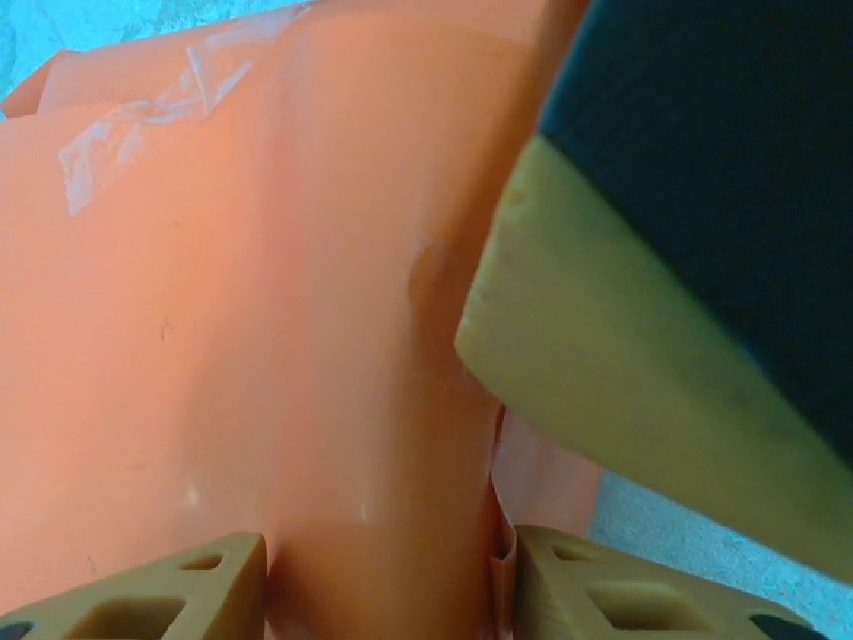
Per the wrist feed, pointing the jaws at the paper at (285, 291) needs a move up.
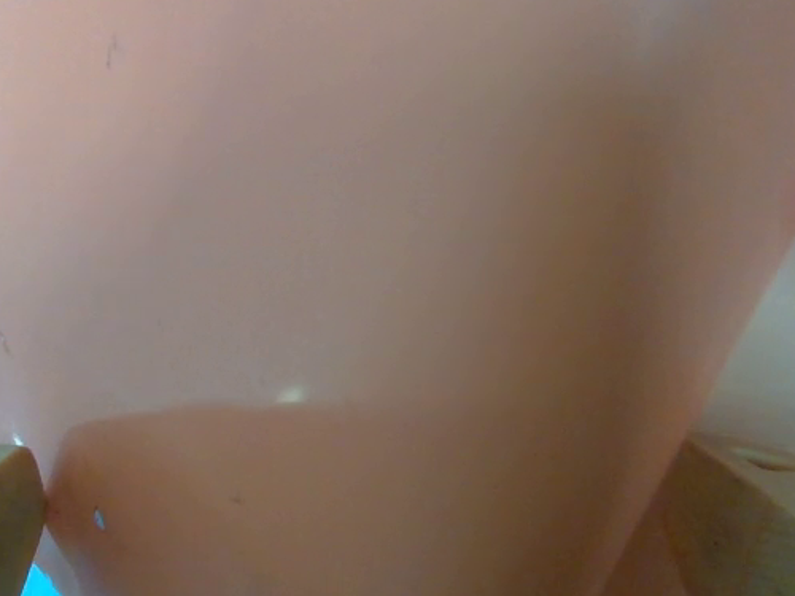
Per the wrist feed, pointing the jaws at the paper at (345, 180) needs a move up.
